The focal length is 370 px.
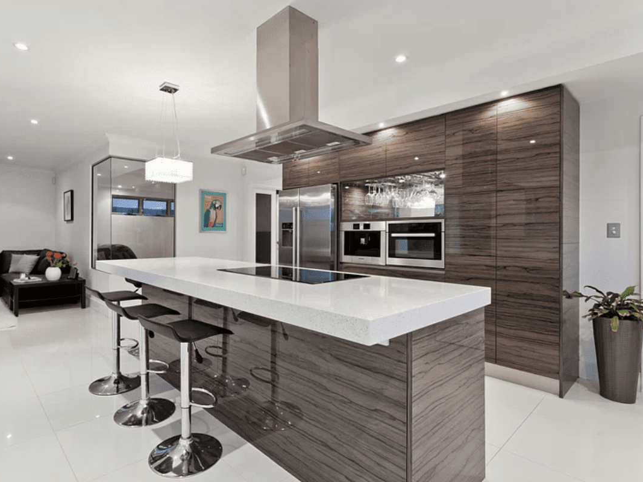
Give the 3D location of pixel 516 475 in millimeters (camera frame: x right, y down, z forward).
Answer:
(982, 1181, 1866)

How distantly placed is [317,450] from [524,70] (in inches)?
115

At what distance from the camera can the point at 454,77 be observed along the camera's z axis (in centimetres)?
317

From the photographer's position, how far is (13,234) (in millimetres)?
7241

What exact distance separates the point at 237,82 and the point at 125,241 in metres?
3.23

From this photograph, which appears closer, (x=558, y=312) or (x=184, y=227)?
(x=558, y=312)

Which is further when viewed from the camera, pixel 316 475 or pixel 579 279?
pixel 579 279

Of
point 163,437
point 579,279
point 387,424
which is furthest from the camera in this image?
point 579,279

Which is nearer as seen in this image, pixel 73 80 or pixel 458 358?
pixel 458 358

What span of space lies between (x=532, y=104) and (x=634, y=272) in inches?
61.1

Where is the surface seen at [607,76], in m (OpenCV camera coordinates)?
(2.03, -1.17, 2.64)

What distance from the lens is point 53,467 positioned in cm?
191

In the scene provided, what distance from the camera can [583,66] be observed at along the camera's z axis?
99.7 inches

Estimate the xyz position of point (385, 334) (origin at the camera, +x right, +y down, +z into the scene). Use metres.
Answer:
(0.20, 0.29, 1.17)

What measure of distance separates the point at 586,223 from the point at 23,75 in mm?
4999

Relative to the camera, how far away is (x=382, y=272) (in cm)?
391

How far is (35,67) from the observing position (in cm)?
308

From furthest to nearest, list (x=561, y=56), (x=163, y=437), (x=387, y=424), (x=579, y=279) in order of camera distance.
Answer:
(x=579, y=279), (x=561, y=56), (x=163, y=437), (x=387, y=424)

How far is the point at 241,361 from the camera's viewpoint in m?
2.20

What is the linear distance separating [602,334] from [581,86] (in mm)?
1853

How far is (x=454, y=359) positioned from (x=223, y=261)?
230cm

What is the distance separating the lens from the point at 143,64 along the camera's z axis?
9.88 feet

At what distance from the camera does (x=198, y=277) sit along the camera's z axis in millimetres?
2214
